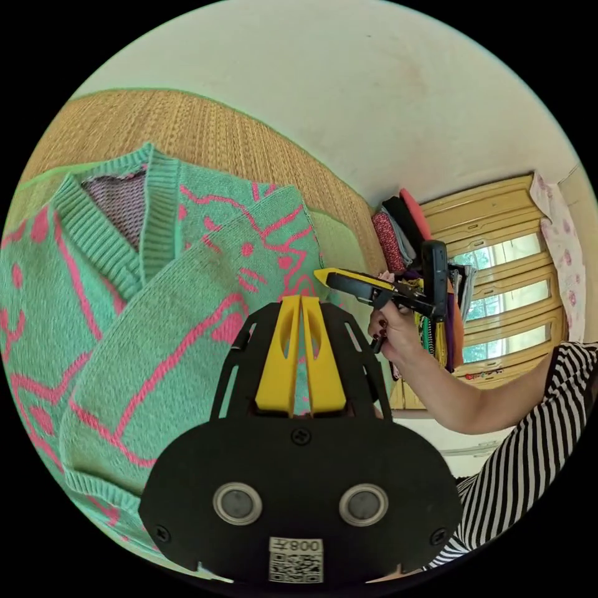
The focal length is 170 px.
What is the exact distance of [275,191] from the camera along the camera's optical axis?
0.902 feet

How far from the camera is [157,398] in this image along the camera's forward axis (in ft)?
0.380

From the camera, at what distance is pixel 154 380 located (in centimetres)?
11.8

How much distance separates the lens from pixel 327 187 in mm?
572

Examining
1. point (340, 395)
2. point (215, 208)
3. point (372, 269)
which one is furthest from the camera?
point (372, 269)

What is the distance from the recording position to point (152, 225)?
0.465ft

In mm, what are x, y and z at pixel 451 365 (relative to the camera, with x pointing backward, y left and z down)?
(-544, -619, 257)

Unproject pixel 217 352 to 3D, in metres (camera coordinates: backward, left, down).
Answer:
(-0.172, 0.092, 0.053)

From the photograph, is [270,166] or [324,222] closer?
[270,166]

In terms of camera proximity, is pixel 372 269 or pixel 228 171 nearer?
pixel 228 171

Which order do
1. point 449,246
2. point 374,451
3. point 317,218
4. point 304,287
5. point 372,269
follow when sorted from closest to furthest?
point 374,451, point 304,287, point 317,218, point 372,269, point 449,246

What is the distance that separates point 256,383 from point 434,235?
1.603 metres

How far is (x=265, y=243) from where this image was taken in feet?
0.865

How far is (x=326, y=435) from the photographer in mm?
47

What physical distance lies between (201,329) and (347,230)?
0.598 meters

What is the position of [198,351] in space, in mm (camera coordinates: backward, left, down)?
(-157, 106, 48)

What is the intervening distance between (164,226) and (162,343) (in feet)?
0.437

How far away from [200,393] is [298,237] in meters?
0.290

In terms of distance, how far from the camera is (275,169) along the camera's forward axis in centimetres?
35.0

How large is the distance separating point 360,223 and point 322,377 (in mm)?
855

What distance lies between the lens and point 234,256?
222 millimetres

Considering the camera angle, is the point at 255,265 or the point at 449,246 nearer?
the point at 255,265

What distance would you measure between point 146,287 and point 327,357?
17.4 centimetres
